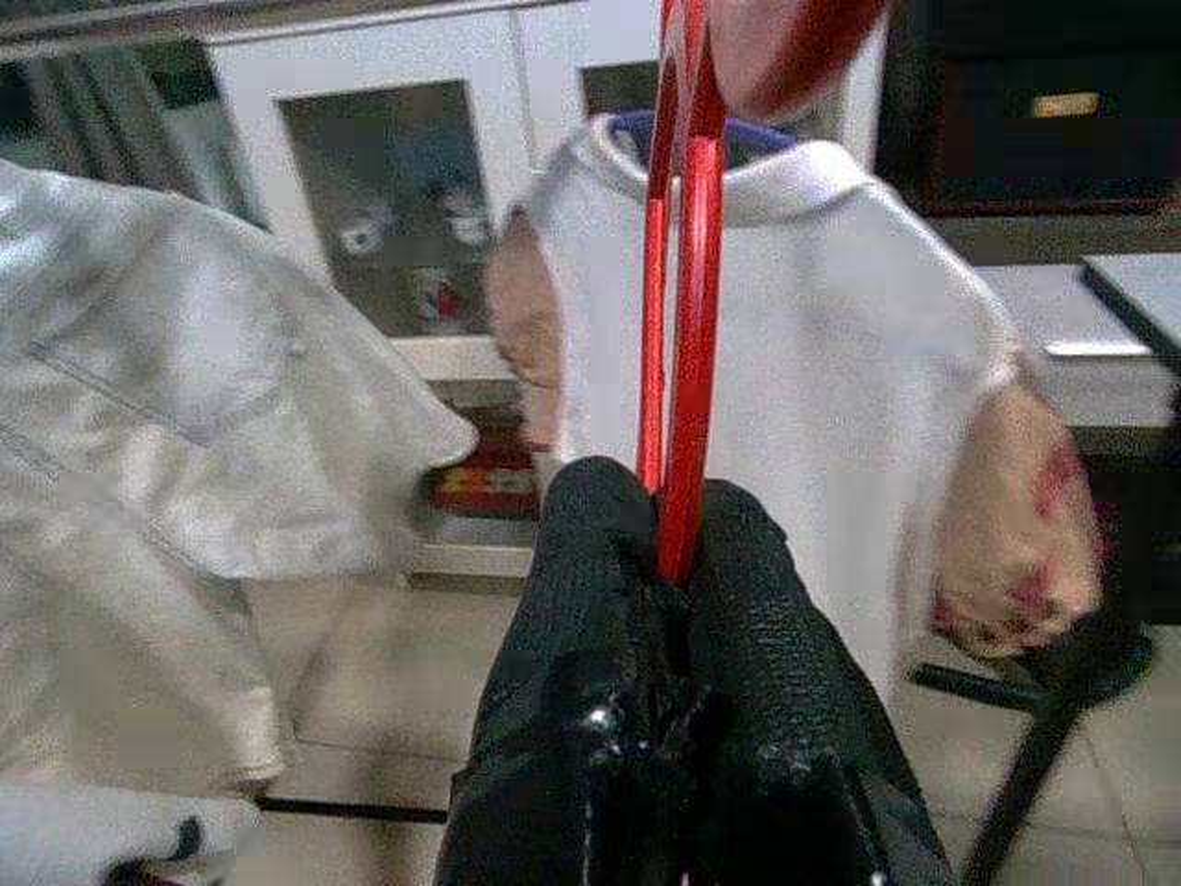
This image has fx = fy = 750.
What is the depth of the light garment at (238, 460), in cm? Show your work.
Actual size: about 47.5 cm
Edge pixels: (238, 222), (238, 783)
Size in the image = 783 - 222 = 561 px
Distance = focal length * actual size / size in the image = 750 * 47.5 / 561 = 63.5 cm
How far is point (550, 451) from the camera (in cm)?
61.0
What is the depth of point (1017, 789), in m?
0.683
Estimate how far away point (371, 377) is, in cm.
67.5
